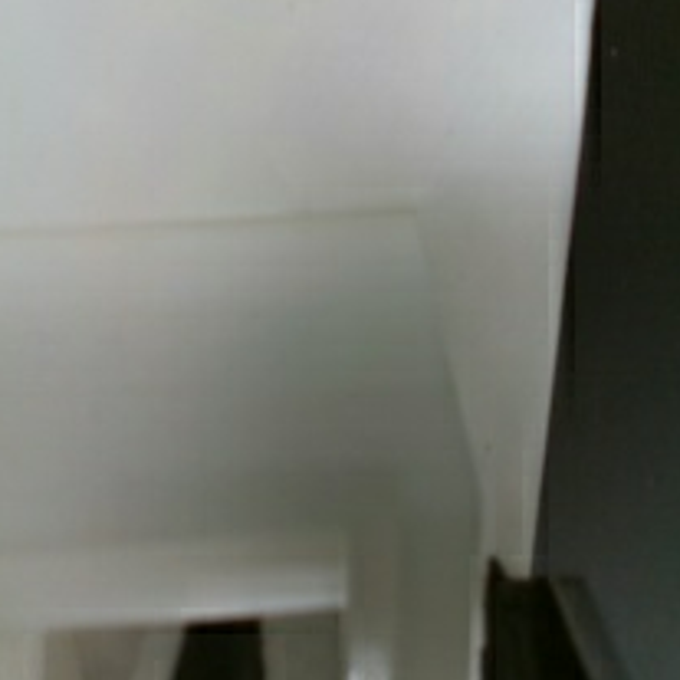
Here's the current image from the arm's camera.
Checking: how far is the spot at (652, 642) from the spot at (652, 317) (cm)?
Answer: 5.7
From this vantage point, how far off is the dark strip at (645, 307) (cm)?
Answer: 10.7
Which is at less depth: the spot at (652, 317) or the spot at (652, 642)?
Answer: spot at (652, 317)
How far from the camera would you say the spot at (675, 425) is (cm)?
Answer: 11.6
What's the straight distance from the dark strip at (645, 307) over to the spot at (675, 425) (cm)?
Answer: 2.1
Depth of the spot at (619, 317) from the viewer (cm)?
Answer: 10.7
What's the depth of the spot at (642, 474) in this frame (cm)?
Answer: 12.0
If I drew a straight line from the spot at (642, 474) to the spot at (619, 317), how long would it be (cm)?
Answer: 2.6
